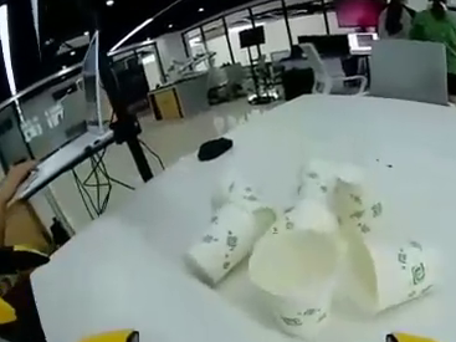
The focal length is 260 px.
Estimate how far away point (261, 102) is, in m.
4.230
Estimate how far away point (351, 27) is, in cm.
210.7
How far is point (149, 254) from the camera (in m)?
0.371
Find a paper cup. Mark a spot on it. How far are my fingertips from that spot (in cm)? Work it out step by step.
Where the fingertips would meet: pixel (282, 314), depth ≈ 12.8 cm
Paper cup: pixel (281, 264), depth ≈ 20.9 cm
Forward = object depth - fingertip depth = 20.9 - 12.8 = 8.1 cm
Right of the fingertips ≈ 0.5 cm
Down from the fingertips ≈ -0.9 cm
Distance = √(forward² + right² + down²) = √(8.1² + 0.5² + (-0.9)²) = 8.2 cm
